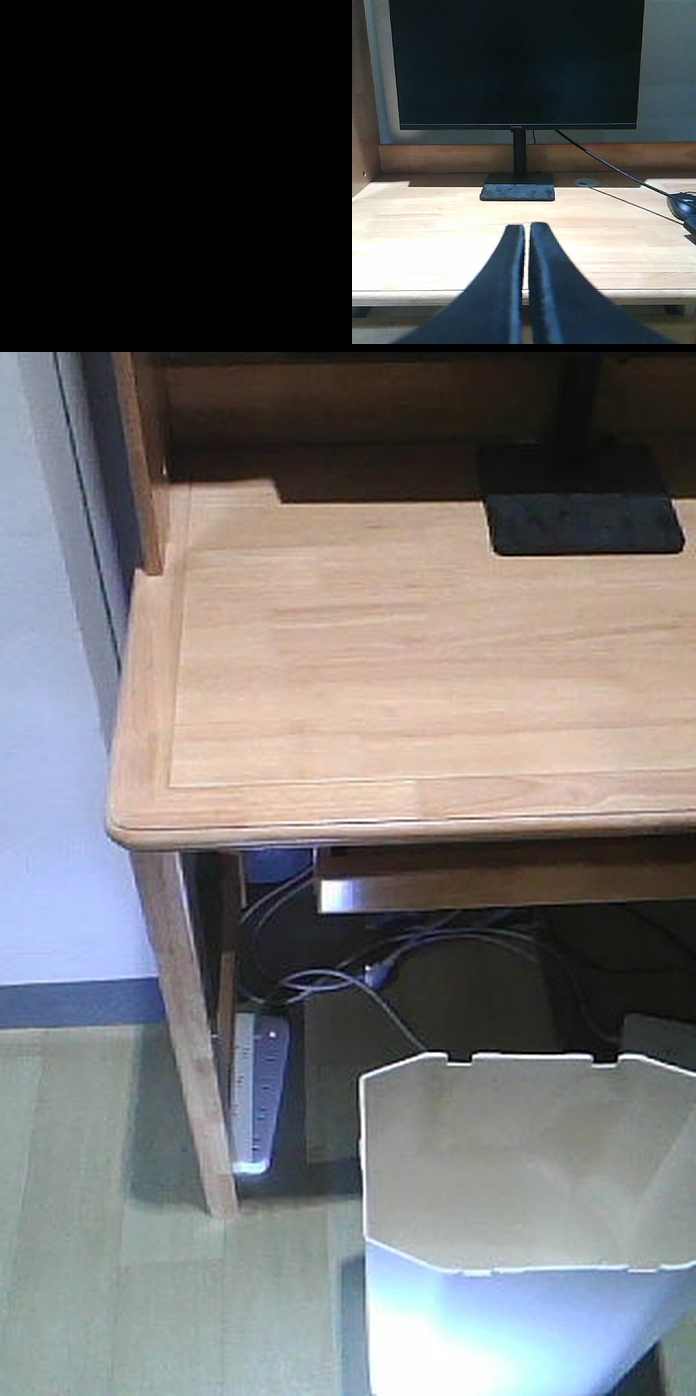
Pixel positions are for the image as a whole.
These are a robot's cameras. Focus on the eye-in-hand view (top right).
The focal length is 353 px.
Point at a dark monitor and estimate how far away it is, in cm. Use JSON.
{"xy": [515, 60], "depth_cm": 78.8}
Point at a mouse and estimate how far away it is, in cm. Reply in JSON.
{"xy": [684, 205], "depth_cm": 71.9}
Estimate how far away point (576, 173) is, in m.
0.982
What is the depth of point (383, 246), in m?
0.614
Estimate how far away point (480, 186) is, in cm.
88.8
